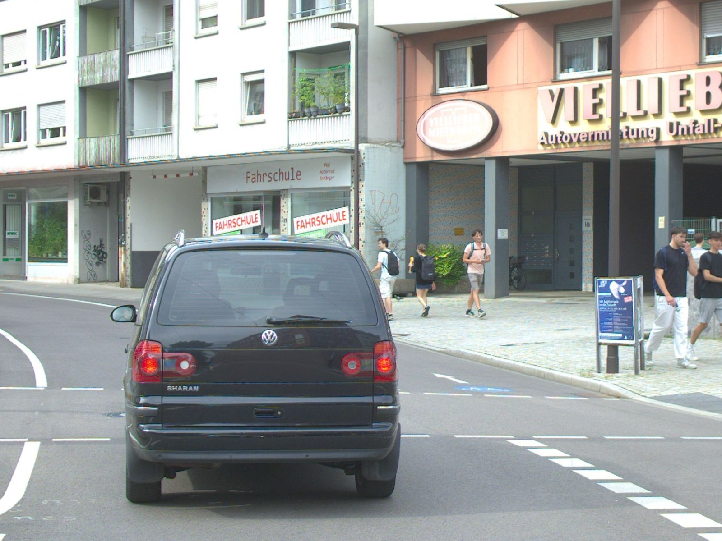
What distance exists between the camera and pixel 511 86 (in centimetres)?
3836

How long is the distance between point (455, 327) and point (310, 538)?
21983 millimetres

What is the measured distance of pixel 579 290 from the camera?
4211 cm

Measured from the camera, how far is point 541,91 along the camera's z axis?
37574 millimetres

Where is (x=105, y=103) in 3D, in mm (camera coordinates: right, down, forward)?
(-8808, -5712, 53384)

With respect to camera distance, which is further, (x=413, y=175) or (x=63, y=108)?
(x=63, y=108)

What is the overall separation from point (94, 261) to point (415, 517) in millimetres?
44647

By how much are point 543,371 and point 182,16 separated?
31.7 m

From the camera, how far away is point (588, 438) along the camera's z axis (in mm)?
14157

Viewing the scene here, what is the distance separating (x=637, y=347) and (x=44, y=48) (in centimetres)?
3996

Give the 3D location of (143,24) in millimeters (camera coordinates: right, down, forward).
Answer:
(-7093, -7995, 50547)

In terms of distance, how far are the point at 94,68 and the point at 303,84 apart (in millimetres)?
12308

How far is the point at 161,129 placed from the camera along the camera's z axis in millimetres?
50992

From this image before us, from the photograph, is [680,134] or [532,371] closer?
[532,371]

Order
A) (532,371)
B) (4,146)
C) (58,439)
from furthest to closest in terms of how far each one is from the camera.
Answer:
(4,146) > (532,371) > (58,439)

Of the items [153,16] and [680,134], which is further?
[153,16]

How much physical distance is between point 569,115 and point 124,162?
63.7 feet

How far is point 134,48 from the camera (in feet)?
176

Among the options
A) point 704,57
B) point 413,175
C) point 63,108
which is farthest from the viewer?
point 63,108

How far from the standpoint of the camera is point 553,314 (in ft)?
110

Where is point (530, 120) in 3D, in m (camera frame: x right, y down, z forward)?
(4.17, -3.66, 37.87)

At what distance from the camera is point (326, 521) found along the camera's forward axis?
9431 millimetres

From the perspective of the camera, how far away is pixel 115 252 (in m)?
53.7
